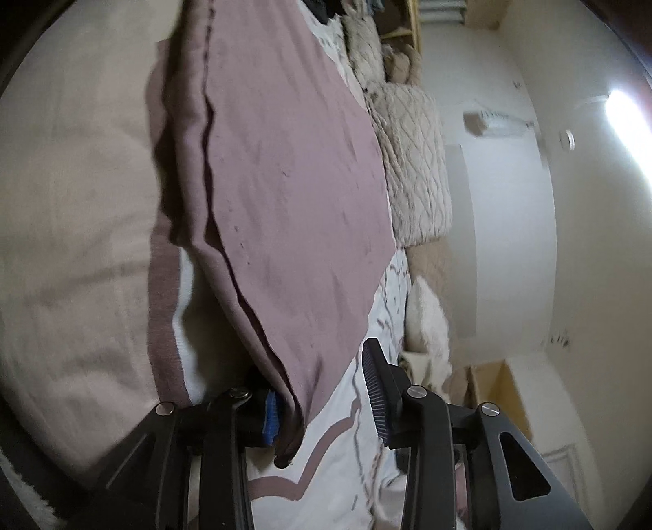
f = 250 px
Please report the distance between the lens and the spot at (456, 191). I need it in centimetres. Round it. 118 centimetres.
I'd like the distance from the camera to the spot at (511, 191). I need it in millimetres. 1067 millimetres.
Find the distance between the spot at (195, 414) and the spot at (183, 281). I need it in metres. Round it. 0.04 metres.
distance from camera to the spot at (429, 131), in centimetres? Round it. 85 centimetres.
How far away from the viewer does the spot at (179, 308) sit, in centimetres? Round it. 7 centimetres.
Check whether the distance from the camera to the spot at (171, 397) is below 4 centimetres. No.
